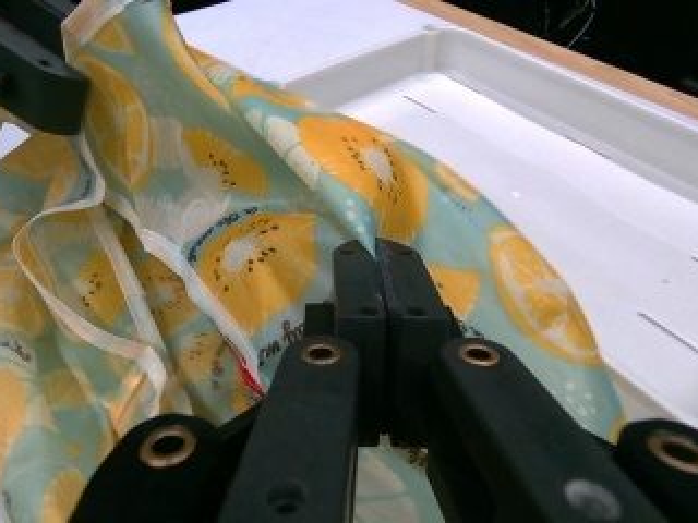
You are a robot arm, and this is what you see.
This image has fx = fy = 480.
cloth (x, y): (251,177)
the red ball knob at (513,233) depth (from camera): red ball knob not found
